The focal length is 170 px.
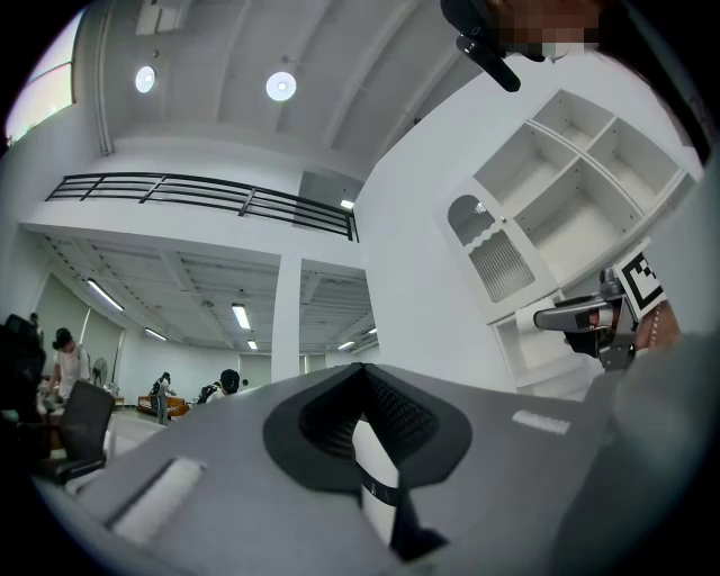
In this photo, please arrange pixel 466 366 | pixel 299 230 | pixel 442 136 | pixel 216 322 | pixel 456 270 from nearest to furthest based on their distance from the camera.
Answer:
pixel 466 366 → pixel 456 270 → pixel 442 136 → pixel 299 230 → pixel 216 322

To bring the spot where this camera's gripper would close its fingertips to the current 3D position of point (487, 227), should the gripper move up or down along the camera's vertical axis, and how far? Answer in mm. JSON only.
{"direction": "up", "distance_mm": 290}

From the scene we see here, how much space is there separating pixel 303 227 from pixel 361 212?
86.1 cm

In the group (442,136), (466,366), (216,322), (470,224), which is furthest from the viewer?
(216,322)

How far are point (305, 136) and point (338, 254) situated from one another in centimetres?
362.8

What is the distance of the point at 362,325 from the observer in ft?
14.721

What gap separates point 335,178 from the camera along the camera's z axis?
3.274m

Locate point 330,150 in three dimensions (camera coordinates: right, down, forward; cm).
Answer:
(-82.0, -337.0, 353.5)

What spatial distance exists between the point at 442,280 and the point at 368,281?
99.1 cm

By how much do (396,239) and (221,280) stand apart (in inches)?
97.60

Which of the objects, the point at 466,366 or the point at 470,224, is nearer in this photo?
the point at 470,224

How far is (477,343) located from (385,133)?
192.93 inches

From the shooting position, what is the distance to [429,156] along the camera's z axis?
4.140 ft

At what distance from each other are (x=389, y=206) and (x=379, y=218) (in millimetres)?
198

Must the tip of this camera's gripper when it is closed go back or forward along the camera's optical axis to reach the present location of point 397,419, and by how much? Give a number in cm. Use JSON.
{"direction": "back", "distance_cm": 3.5}

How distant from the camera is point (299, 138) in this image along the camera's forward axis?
125.29 inches

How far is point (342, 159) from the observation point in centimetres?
358.8

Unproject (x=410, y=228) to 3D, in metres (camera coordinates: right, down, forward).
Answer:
(0.411, -0.490, 1.410)

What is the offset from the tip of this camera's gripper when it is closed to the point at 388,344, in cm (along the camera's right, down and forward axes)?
(22.4, 48.9, 135.8)

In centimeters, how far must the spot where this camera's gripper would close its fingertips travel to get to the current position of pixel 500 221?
74.5

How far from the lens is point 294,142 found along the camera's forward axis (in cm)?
299.0

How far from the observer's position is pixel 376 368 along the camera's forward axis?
3.90 inches

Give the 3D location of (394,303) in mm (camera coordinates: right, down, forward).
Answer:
(277, 163, 1473)

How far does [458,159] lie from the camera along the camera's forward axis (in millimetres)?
993

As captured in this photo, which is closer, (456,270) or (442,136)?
(456,270)

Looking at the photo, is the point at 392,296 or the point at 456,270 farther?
the point at 392,296

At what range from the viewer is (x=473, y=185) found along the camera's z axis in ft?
2.093
